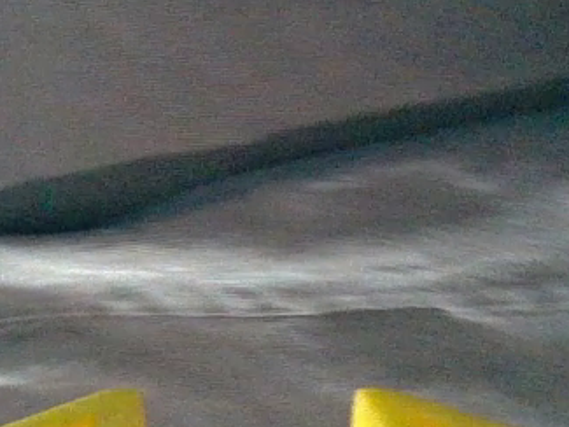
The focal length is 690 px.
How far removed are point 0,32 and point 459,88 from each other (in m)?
0.122

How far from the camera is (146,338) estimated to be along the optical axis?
0.663ft

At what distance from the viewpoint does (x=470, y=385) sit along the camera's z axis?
0.550 ft

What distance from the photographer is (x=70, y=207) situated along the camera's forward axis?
0.194 meters

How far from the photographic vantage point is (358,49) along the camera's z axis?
5.76 inches

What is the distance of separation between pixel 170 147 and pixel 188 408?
8.2cm

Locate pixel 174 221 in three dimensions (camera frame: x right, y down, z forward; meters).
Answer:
(-0.029, 0.002, 0.178)

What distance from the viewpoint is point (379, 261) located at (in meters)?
0.164

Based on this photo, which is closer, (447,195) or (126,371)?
(447,195)

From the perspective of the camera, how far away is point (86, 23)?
0.553ft

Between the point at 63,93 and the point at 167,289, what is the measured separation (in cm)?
6.0

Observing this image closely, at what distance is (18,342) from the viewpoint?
225 millimetres

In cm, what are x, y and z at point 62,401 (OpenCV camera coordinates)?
(-7.4, 6.3, 22.8)

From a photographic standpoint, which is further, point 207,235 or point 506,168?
point 207,235

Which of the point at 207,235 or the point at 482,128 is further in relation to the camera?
the point at 207,235

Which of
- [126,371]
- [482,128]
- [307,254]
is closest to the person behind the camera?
[482,128]

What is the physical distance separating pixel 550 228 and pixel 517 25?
0.043m

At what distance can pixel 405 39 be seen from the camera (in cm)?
14.2

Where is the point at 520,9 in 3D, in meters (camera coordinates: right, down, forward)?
(0.045, -0.039, 0.132)

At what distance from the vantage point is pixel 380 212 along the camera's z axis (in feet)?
0.520

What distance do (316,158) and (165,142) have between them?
1.64 inches

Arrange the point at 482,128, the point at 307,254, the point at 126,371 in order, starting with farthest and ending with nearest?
1. the point at 126,371
2. the point at 307,254
3. the point at 482,128

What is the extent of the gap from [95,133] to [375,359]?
93 mm
